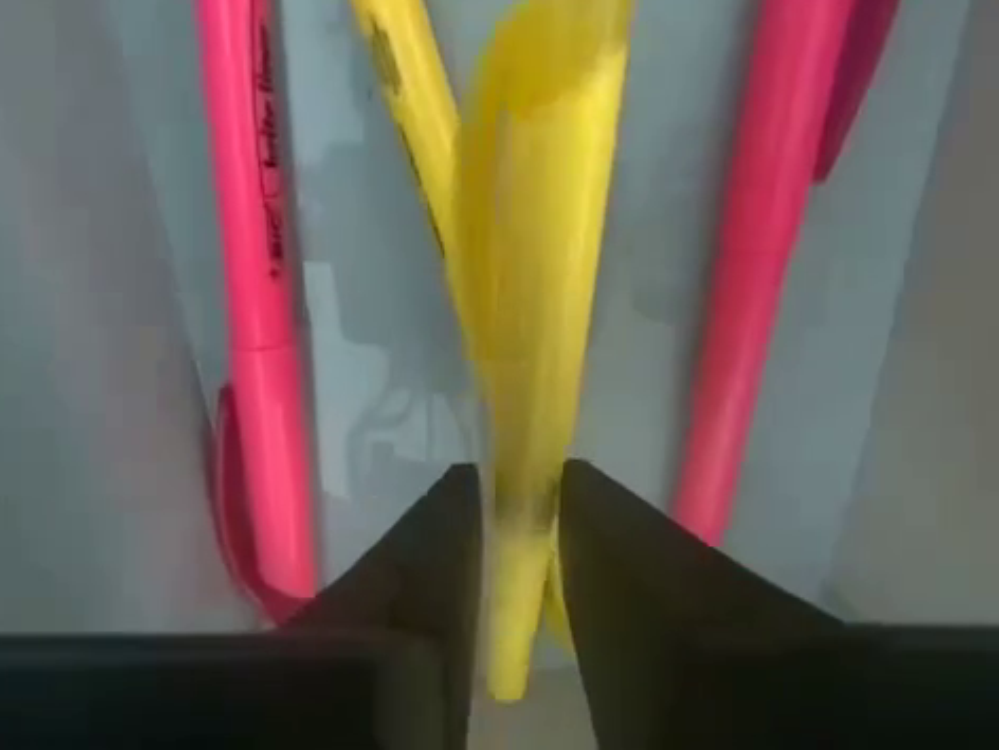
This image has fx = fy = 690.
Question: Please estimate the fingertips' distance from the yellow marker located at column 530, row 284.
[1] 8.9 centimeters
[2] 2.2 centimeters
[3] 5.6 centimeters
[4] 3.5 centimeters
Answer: [4]

